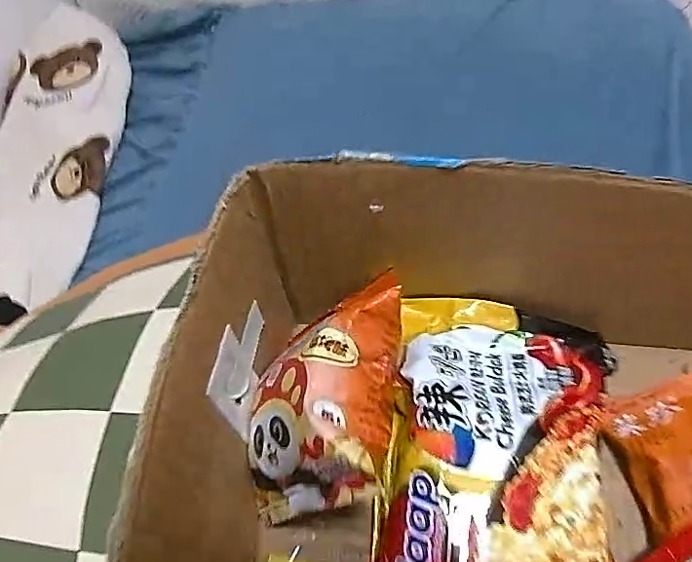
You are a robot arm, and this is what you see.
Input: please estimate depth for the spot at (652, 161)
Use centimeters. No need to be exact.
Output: 84
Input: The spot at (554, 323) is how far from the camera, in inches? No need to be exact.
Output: 10
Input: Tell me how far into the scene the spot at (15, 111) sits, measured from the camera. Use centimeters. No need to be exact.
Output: 114
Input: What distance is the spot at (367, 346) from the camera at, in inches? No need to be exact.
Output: 9
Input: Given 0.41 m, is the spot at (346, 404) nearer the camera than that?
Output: Yes
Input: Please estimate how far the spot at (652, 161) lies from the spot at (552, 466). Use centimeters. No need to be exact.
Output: 79
